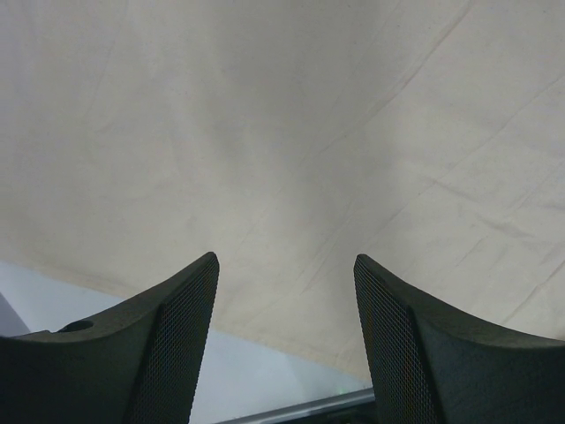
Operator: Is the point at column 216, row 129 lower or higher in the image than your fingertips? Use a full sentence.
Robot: In the image, the point at column 216, row 129 appears higher than the fingertips.
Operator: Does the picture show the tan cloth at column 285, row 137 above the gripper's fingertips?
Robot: Yep.
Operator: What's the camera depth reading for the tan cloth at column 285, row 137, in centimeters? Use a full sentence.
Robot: Looking through the camera, the tan cloth is about 25.2 cm away.
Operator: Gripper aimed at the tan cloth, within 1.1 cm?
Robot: Nope
